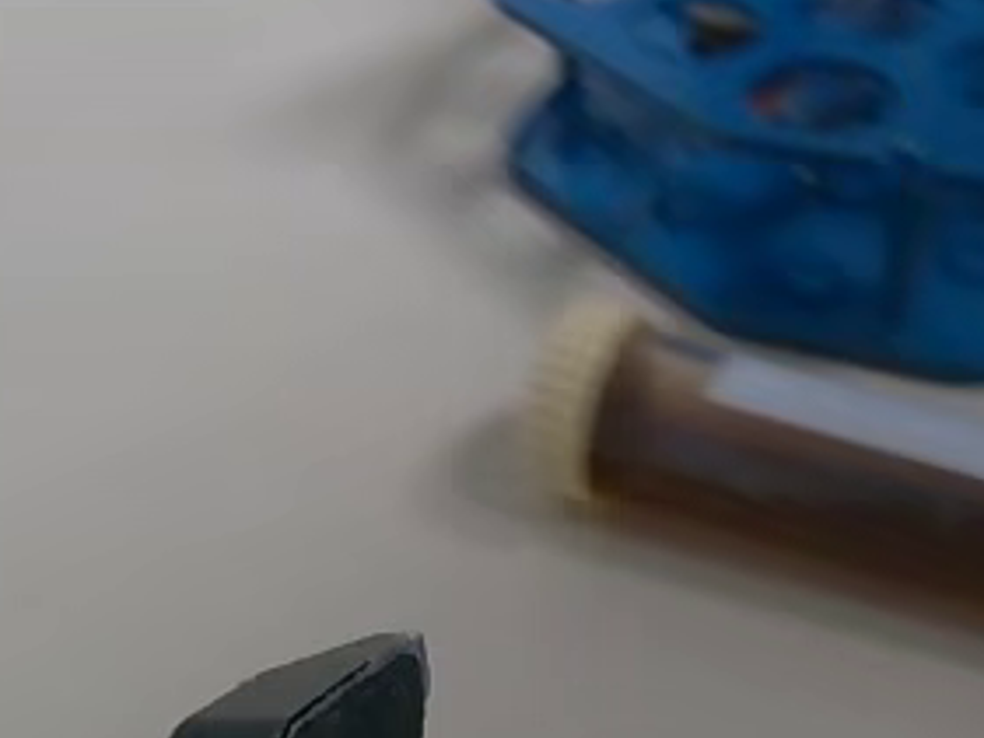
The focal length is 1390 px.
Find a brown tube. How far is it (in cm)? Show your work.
Position in the image: (663, 431)
Edges: (844, 574), (899, 401)
Span in pixels = sqrt((899 - 844)**2 + (574 - 401)**2) = 182 px
Real span ~ 3.0 cm
Depth = focal length * real span / span in pixels = 1390 * 3.0 / 182 = 22.9 cm
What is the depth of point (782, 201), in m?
0.27
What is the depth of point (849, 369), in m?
0.28
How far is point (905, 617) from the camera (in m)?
0.22
